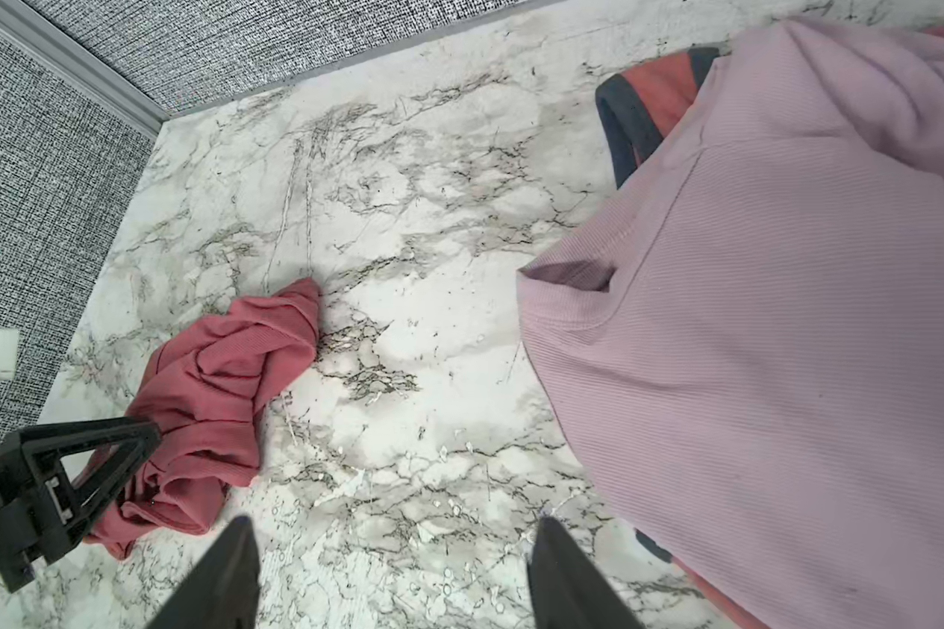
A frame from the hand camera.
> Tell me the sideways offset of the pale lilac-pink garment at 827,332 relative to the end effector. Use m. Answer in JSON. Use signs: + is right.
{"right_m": 0.159}
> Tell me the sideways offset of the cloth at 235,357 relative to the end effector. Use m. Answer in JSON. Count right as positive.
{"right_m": -0.130}
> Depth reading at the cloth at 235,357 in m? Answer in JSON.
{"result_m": 0.415}
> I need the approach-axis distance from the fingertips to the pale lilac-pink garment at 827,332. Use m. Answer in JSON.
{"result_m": 0.089}
